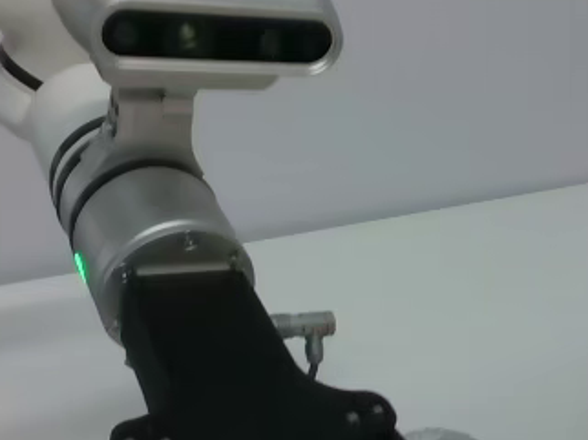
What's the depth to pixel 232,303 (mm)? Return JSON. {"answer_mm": 371}
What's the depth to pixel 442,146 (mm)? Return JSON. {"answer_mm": 913}
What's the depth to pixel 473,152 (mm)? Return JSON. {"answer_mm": 920}
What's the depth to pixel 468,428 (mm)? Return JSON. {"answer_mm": 570}
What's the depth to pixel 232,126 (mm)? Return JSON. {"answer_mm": 873}
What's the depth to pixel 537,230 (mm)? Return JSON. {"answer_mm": 847}
